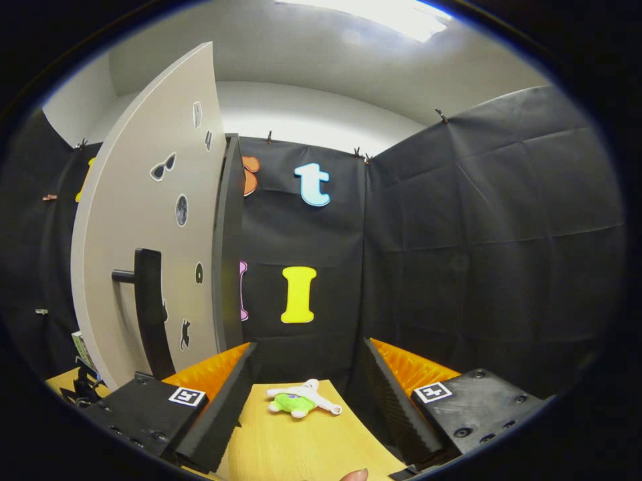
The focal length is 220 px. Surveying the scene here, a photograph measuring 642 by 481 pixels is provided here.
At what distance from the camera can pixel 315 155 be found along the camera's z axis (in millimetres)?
1051

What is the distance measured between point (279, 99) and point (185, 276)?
143.7 centimetres

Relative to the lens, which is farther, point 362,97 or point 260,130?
point 362,97

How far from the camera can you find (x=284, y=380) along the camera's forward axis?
831mm

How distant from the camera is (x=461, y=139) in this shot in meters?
0.609

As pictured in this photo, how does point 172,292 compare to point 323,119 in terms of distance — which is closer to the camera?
point 172,292

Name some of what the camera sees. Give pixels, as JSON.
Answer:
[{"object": "table", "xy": [293, 447]}]

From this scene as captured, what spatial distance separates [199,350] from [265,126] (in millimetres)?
1221

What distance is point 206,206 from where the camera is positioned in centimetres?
33.3

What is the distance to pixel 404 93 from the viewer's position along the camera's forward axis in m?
1.372

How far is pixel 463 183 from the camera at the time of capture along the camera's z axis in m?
0.619

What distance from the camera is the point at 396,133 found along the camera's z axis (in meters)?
1.472

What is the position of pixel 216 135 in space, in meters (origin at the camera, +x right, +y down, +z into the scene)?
(-0.198, -0.233, 0.334)

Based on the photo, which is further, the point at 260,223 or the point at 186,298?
the point at 260,223

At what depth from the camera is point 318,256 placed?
0.972 metres

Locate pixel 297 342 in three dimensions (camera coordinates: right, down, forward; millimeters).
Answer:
(-103, 533, 882)

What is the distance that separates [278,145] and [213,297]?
3.003 ft

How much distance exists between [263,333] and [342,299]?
406 mm
